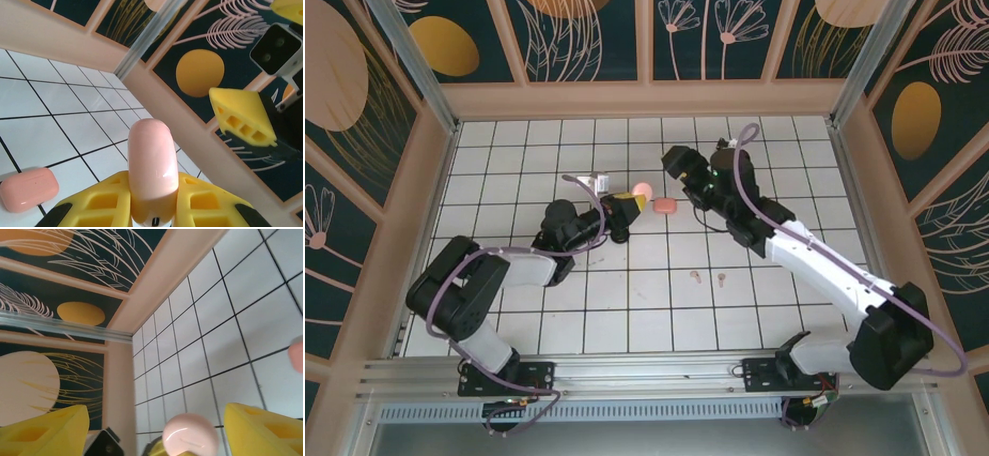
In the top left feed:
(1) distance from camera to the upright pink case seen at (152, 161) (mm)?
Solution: About 70 mm.
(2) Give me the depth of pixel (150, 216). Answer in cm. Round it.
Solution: About 7 cm.
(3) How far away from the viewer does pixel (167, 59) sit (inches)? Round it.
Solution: About 29 in.
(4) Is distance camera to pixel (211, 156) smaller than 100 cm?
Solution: Yes.
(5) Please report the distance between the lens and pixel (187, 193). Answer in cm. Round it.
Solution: About 7 cm.
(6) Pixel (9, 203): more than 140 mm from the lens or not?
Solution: Yes.
